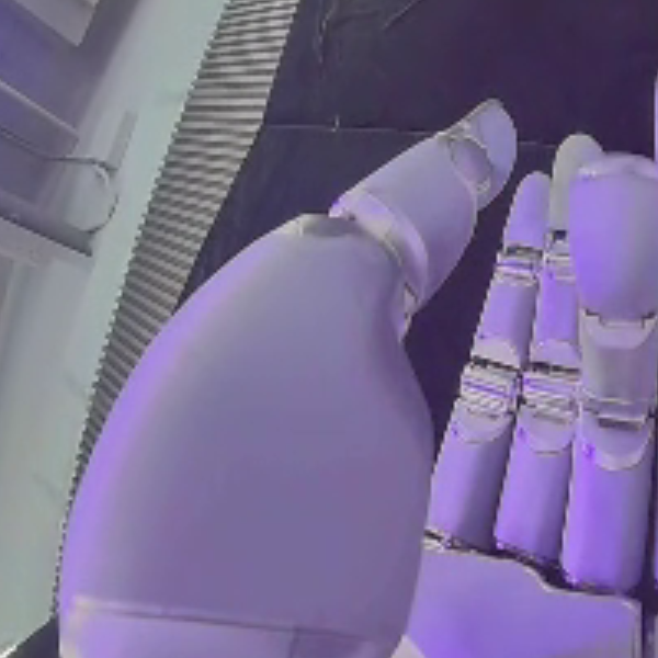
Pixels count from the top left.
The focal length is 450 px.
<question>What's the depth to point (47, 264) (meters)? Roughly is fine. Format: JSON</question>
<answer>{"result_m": 1.81}</answer>
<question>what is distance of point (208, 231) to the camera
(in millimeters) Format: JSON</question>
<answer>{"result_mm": 1271}</answer>
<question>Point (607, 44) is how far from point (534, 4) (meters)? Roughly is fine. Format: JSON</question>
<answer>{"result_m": 0.18}</answer>
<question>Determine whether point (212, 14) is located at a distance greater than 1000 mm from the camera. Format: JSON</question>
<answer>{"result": true}</answer>
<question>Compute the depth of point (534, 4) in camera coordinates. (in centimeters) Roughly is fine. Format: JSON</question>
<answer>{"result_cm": 76}</answer>
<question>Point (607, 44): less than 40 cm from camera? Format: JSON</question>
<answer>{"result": false}</answer>
